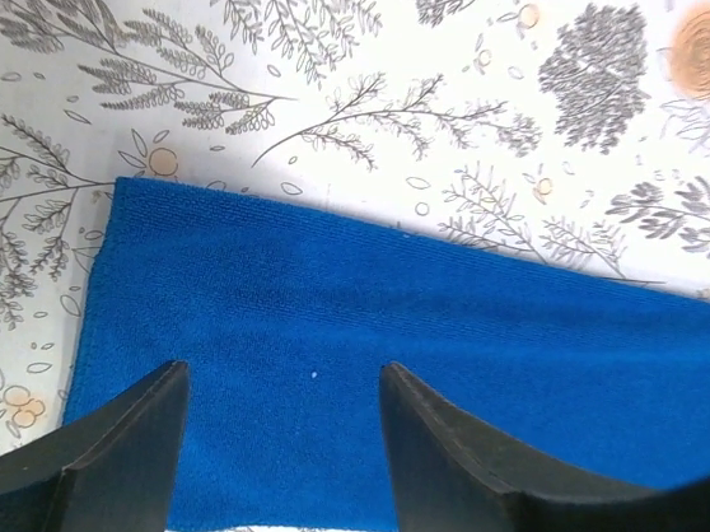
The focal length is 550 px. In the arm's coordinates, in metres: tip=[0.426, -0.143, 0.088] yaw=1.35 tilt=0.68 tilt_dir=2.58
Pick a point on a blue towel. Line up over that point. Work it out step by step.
Blue towel: pixel (655, 386)
Going straight down, the gripper lands at: (235, 306)
Offset right in the image ≈ 0.224 m
Offset up in the image ≈ -0.056 m
Image right, in the arm's axes = (cos(yaw), sin(yaw)) = (cos(1.35), sin(1.35)) = (0.219, 0.976)
Image up, in the arm's axes = (-sin(yaw), cos(yaw)) = (-0.976, 0.219)
Move = offset right * image right + offset up * image up = 0.224 * (0.219, 0.976) + (-0.056) * (-0.976, 0.219) = (0.104, 0.206) m
Goal = tip + move = (0.426, -0.143) + (0.104, 0.206) = (0.530, 0.063) m
Length of the move = sqrt(0.104^2 + 0.206^2) = 0.231 m
Already lined up (within 0.02 m)? 0.231 >= 0.02, so no
